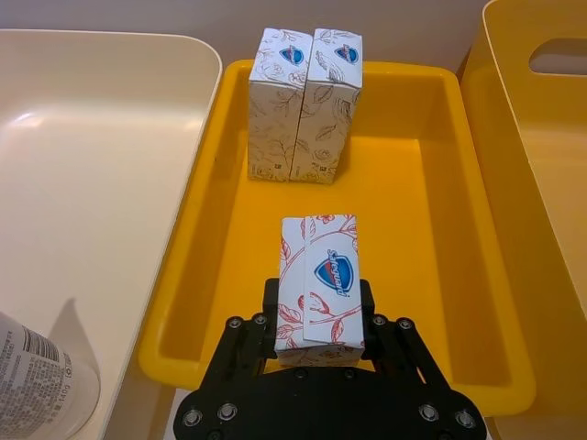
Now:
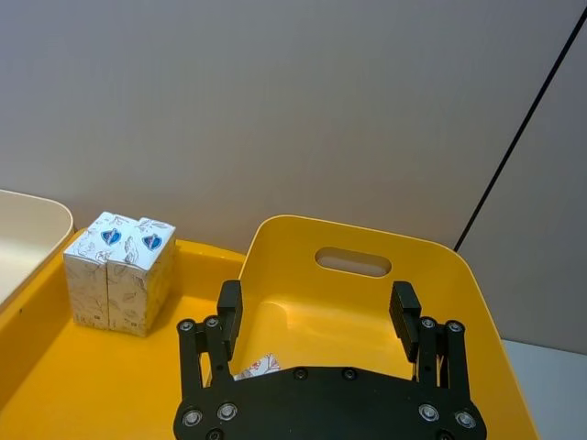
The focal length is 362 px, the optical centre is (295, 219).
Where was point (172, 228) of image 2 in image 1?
[359, 37]
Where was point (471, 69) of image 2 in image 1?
out of view
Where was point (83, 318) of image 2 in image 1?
[259, 170]
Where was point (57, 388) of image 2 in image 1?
[262, 244]
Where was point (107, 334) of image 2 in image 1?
[288, 185]
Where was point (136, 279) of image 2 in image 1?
[341, 104]
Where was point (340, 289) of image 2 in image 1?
[551, 102]
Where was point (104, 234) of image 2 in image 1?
[283, 53]
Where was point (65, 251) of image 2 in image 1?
[250, 79]
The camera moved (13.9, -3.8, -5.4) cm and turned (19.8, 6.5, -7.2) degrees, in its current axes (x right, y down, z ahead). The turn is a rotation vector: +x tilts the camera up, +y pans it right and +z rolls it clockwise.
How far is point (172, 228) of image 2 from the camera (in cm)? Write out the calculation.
Same point in image 1: (359, 37)
Lens distortion: small
Without the rotation = (359, 37) rotated by (-19.8, -6.5, 7.2) degrees = (325, 182)
Parallax in x = 325 − 172 = 153 px
Pixels from centre = 325 − 295 = 30 px
Depth = (focal length × move right − pixels from centre × move ahead) ÷ parallax = (362 × 13.9 − 30 × (-5.4)) ÷ 153 = (5031.8 − (-162)) ÷ 153 = 5193.8 ÷ 153 = 33.9 cm
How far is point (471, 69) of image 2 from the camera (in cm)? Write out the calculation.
Same point in image 1: out of view, so can't triangulate
Depth by eye ≈ 26.0 cm
